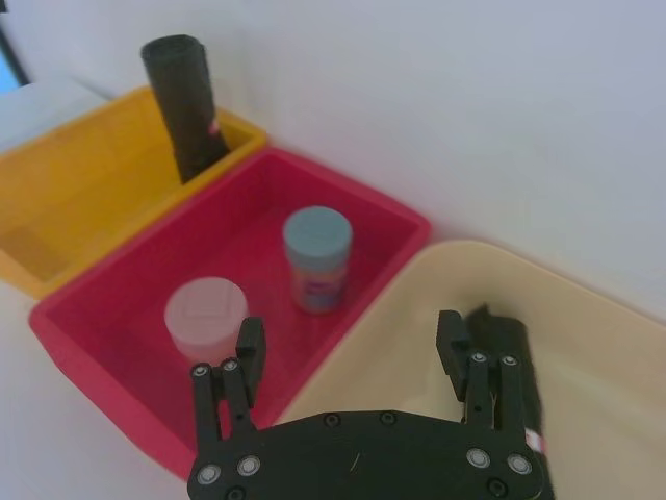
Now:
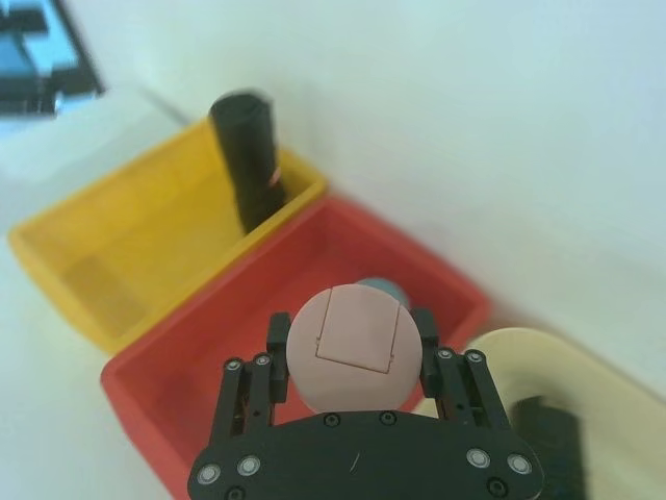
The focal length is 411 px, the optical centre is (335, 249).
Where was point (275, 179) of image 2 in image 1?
[215, 128]
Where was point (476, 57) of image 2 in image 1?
out of view
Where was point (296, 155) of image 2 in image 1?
[235, 114]
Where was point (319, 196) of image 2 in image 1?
[261, 146]
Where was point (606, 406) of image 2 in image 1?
[544, 306]
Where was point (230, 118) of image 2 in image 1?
[162, 55]
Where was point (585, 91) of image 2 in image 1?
out of view
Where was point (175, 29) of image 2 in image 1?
out of view
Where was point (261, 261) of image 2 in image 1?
[203, 207]
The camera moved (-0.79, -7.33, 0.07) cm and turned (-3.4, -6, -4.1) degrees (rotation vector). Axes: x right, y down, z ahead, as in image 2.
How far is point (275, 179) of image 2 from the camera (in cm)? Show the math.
In image 1: (215, 128)
Lens distortion: small
Corrected for the turn = (215, 128) rotated by (3.4, 6, 4.1) degrees = (268, 97)
Parallax in y = 97 − 179 = -82 px
Pixels from centre = 97 − 249 = -152 px
Depth = (focal length × move down − pixels from centre × move ahead) ÷ parallax = (411 × (-7.33) − (-152) × 0.07) ÷ (-82) = (-3012.63 − (-10.64)) ÷ (-82) = -3001.99 ÷ (-82) = 36.6 cm
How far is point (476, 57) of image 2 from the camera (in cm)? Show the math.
In image 1: out of view, so can't triangulate
Depth by eye ≈ 23.1 cm
